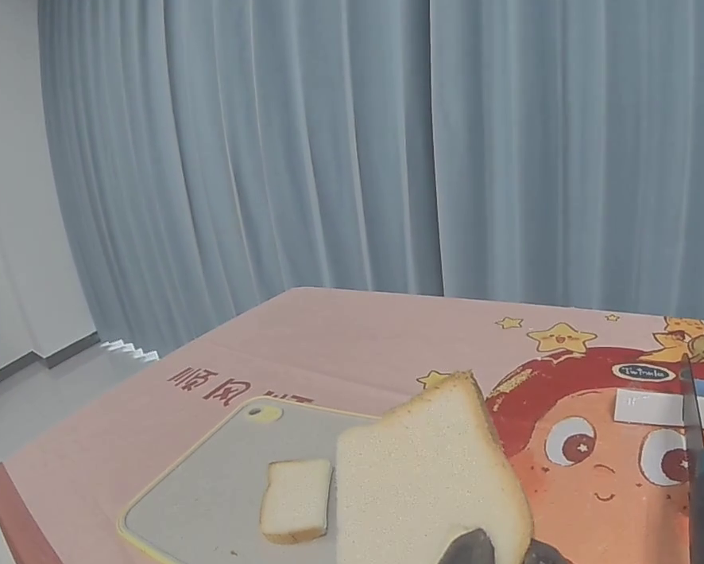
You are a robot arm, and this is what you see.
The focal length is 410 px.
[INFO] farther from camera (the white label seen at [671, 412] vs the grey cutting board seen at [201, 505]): the grey cutting board
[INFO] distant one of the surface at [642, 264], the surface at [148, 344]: the surface at [148, 344]
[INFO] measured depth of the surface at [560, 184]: 945 millimeters
